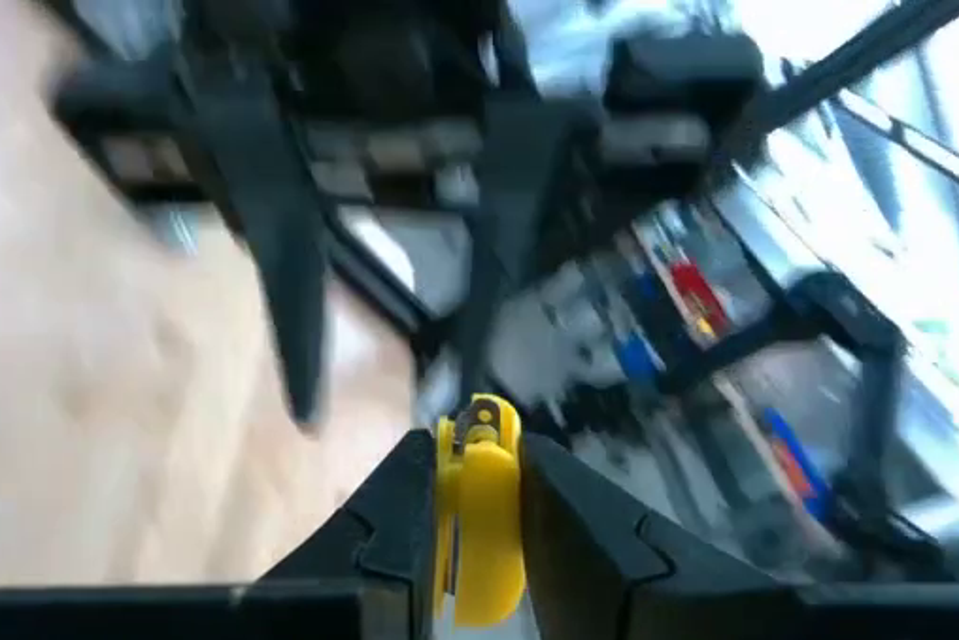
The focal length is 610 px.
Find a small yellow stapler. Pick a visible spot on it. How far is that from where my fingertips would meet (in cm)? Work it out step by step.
Where the fingertips would meet: pixel (471, 453), depth ≈ 11.0 cm
Small yellow stapler: pixel (478, 508), depth ≈ 9.4 cm
Ahead = object depth − fingertip depth = 9.4 − 11.0 = -1.6 cm
Right of the fingertips ≈ 0.0 cm
Down from the fingertips ≈ 0.6 cm
Total distance = √(ahead² + right² + down²) = √((-1.6)² + 0.0² + 0.6²) = 1.7 cm
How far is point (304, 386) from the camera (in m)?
0.150
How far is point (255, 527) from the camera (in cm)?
36.5
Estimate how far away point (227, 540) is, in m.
0.344
